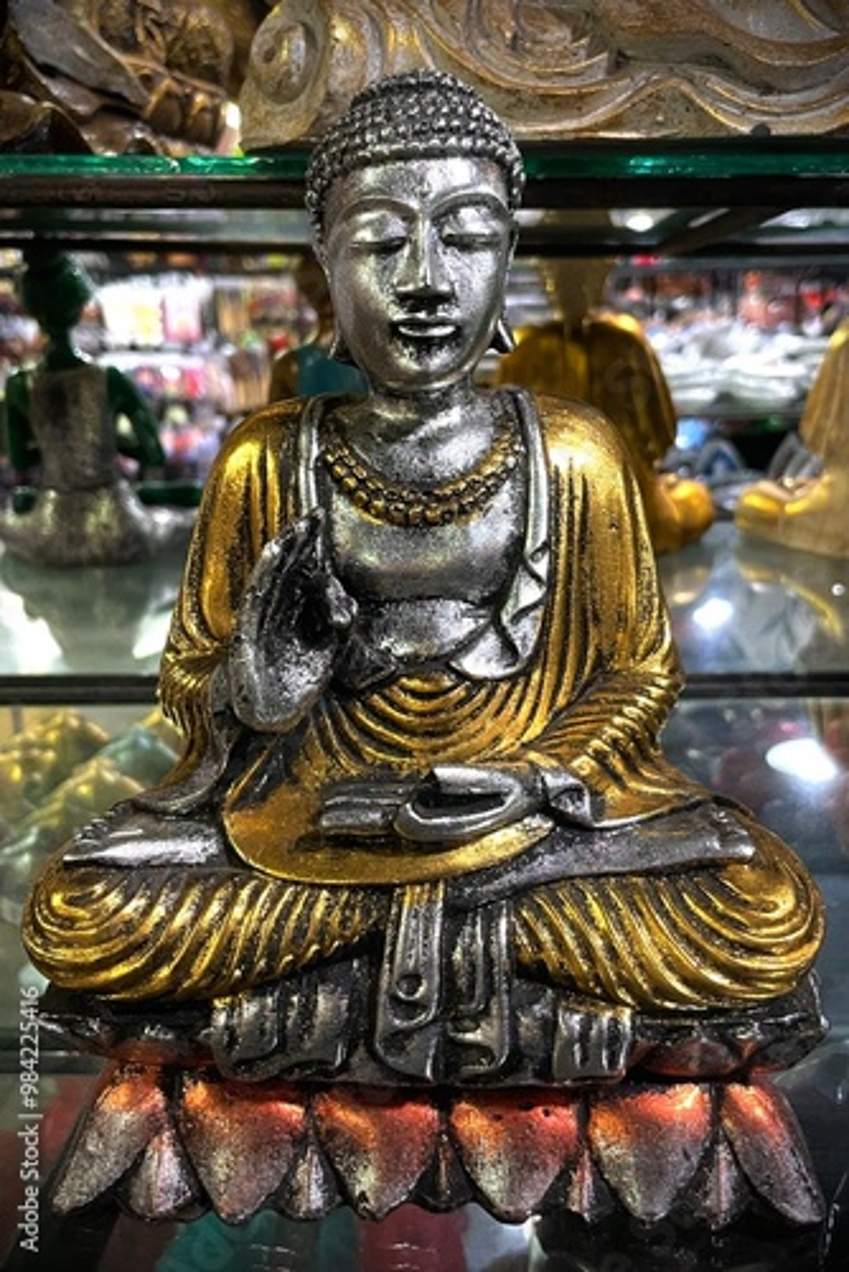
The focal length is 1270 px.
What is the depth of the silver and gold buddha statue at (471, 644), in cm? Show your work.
Edge pixels: (435, 71), (435, 1209)
Real span ≈ 28.5 cm
Span in pixels = 1209 - 71 = 1138 px
Distance = focal length × real span / span in pixels = 1270 × 28.5 / 1138 = 31.8 cm
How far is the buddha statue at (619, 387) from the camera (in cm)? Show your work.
Edge pixels: (543, 262), (681, 546)
Real span ≈ 17.1 cm
Span in pixels = √((681 - 543)² + (546 - 262)²) = 316 px
Distance = focal length × real span / span in pixels = 1270 × 17.1 / 316 = 68.7 cm
